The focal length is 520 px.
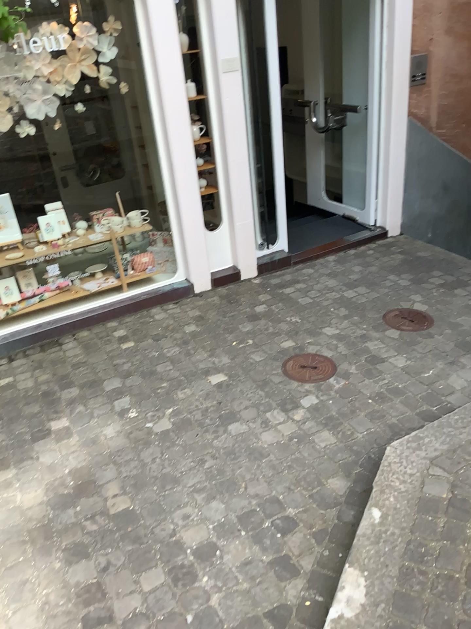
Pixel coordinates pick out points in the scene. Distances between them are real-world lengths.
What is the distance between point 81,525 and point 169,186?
88.1 inches

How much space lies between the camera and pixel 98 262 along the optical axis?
168 inches

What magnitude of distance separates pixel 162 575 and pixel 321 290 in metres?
2.47

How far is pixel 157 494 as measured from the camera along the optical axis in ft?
7.01

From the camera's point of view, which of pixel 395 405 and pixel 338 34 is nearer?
pixel 395 405

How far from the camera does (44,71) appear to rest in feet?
9.81

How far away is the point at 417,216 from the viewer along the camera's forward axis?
4.70 m

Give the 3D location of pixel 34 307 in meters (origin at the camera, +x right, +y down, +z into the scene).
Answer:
(-1.42, 0.00, 3.69)

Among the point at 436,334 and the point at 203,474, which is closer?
the point at 203,474

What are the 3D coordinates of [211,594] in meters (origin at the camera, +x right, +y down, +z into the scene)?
(-0.08, 0.93, 1.70)

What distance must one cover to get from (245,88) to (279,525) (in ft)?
9.49

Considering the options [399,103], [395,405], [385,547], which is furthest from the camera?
[399,103]

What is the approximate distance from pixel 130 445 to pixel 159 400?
360 millimetres

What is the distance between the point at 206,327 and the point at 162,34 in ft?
5.87

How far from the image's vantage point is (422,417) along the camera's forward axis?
7.99 feet

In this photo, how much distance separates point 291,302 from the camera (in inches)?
145

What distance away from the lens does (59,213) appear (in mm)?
3754

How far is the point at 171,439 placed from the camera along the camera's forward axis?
2445 millimetres

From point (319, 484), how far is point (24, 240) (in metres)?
2.65

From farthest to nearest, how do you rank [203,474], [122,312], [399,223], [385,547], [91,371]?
1. [399,223]
2. [122,312]
3. [91,371]
4. [203,474]
5. [385,547]

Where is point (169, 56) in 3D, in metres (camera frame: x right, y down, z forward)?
(-0.39, -1.51, 3.14)

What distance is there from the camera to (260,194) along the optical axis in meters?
4.03

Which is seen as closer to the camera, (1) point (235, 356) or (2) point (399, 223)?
(1) point (235, 356)
